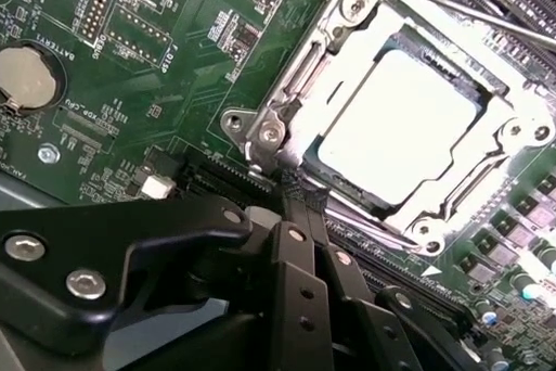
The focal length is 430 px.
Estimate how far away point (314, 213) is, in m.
0.142
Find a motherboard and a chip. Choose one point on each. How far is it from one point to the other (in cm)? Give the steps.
Motherboard: at (155, 74), depth: about 14.4 cm
Chip: at (398, 123), depth: about 14.2 cm
Offset across the image: about 8.3 cm
Depth offset = 14.4 - 14.2 = 0.2 cm
Distance = sqrt(offset across the image^2 + depth offset^2) = sqrt(8.3^2 + 0.2^2) = 8.3 cm
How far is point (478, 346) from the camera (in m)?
0.183
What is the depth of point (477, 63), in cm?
13.8
